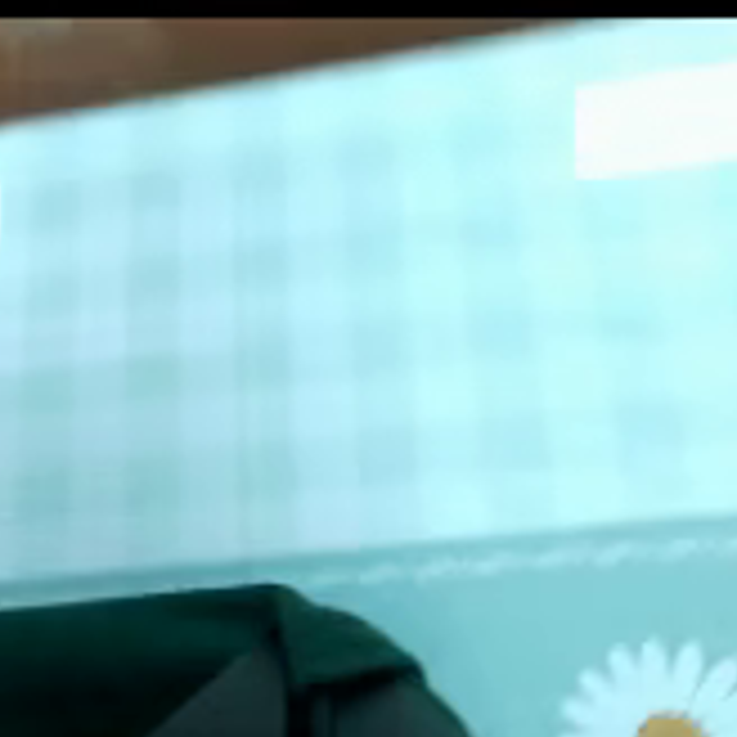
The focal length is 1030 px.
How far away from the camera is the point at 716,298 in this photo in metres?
0.674

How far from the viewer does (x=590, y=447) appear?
2.114 ft

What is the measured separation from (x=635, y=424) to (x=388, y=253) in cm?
20.3

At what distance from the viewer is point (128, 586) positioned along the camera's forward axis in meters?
0.647

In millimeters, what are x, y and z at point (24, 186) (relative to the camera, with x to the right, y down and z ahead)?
(-265, -141, 792)

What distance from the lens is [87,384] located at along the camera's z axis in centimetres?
71.2

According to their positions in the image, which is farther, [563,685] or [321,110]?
[321,110]

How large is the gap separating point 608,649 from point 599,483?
102mm

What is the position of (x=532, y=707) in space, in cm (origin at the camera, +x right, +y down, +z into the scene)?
(9.3, 19.3, 57.9)

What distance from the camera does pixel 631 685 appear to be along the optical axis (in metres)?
0.575

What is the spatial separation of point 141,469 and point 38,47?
387mm

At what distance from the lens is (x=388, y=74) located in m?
0.786

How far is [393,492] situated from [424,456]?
3.1cm

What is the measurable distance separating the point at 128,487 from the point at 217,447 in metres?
0.066

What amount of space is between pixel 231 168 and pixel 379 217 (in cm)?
12.2

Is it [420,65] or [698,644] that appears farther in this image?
[420,65]

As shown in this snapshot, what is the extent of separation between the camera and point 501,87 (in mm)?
766

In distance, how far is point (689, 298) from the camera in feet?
2.218

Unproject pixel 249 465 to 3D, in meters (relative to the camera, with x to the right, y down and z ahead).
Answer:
(-0.078, 0.064, 0.672)

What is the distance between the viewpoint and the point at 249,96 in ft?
2.611
